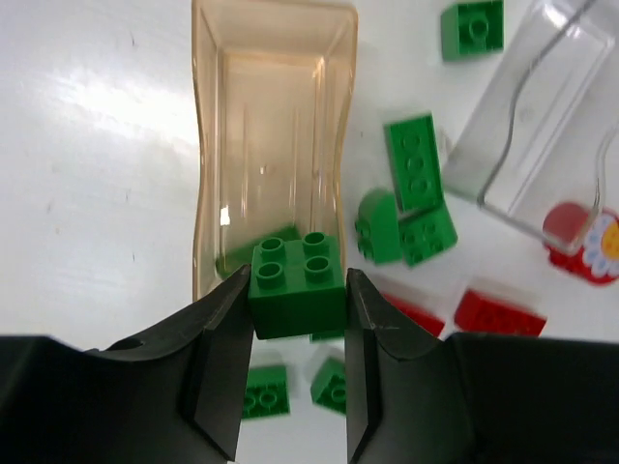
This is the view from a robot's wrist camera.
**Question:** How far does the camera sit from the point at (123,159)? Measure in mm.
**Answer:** 249 millimetres.

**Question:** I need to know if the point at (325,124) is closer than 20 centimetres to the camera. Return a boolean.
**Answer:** False

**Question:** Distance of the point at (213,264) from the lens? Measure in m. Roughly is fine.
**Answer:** 0.27 metres.

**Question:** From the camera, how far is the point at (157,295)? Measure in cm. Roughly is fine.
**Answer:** 28 centimetres.

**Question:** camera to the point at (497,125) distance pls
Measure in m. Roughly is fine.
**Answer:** 0.28 metres.

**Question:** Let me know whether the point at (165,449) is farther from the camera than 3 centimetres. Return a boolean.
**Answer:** True

